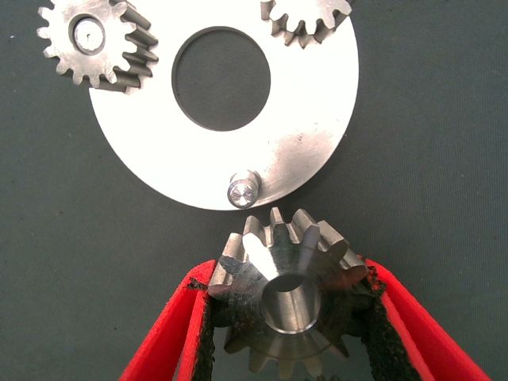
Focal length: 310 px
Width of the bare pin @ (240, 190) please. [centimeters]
1.4 centimeters.
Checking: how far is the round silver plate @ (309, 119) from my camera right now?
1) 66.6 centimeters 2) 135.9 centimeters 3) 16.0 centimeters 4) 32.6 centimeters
3) 16.0 centimeters
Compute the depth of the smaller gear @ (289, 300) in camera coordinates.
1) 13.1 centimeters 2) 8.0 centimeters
2) 8.0 centimeters
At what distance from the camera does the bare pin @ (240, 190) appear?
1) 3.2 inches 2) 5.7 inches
2) 5.7 inches
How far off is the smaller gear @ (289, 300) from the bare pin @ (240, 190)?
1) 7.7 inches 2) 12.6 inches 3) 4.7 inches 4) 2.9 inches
4) 2.9 inches
